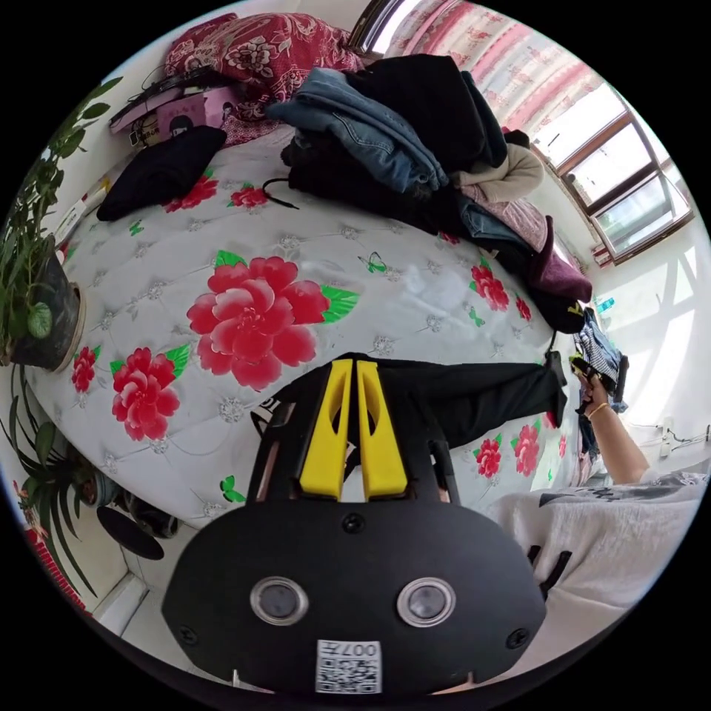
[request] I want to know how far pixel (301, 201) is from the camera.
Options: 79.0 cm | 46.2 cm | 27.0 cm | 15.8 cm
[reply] 46.2 cm
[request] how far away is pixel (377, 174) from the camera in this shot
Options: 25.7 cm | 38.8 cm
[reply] 38.8 cm
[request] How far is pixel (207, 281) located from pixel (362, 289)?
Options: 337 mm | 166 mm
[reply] 337 mm
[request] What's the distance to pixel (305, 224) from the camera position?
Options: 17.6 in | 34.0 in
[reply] 17.6 in
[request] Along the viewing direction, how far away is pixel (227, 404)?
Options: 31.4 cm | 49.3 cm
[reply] 31.4 cm
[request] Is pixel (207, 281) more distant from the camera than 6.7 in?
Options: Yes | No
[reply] Yes
